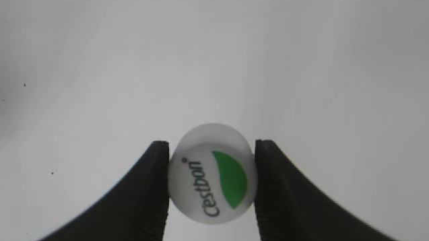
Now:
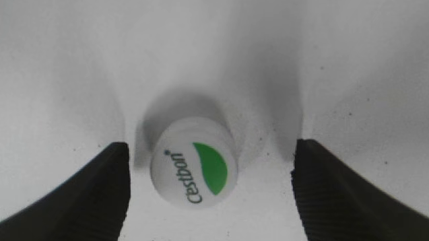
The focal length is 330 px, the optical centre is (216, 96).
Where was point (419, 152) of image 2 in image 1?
[259, 69]
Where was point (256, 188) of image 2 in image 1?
[198, 88]
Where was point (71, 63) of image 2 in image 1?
[123, 36]
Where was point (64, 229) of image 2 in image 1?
on the gripper
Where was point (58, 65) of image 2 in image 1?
[118, 37]
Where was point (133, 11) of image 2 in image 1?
[147, 16]
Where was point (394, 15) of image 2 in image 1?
[241, 16]
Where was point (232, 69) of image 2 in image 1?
[185, 37]
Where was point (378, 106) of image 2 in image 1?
[241, 50]
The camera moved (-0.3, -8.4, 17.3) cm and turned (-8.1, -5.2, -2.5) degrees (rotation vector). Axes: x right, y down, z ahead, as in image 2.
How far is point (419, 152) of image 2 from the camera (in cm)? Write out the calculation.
Match in image 1: (259, 69)
Lens distortion: small
Corrected for the turn = (259, 69) rotated by (8.1, 5.2, 2.5) degrees = (293, 23)
Parallax in y = 23 − 152 = -129 px
Pixels from centre = 23 − 96 = -73 px
Depth = (focal length × move down − pixels from centre × move ahead) ÷ parallax = (330 × (-8.4) − (-73) × 17.3) ÷ (-129) = (-2772 − (-1262.9)) ÷ (-129) = -1509.1 ÷ (-129) = 11.7 cm
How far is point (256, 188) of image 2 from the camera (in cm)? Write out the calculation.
Match in image 1: (198, 88)
Lens distortion: small
Corrected for the turn = (198, 88) rotated by (8.1, 5.2, 2.5) degrees = (229, 41)
Parallax in y = 41 − 188 = -147 px
Pixels from centre = 41 − 96 = -55 px
Depth = (focal length × move down − pixels from centre × move ahead) ÷ parallax = (330 × (-8.4) − (-55) × 17.3) ÷ (-147) = (-2772 − (-951.5)) ÷ (-147) = -1820.5 ÷ (-147) = 12.4 cm
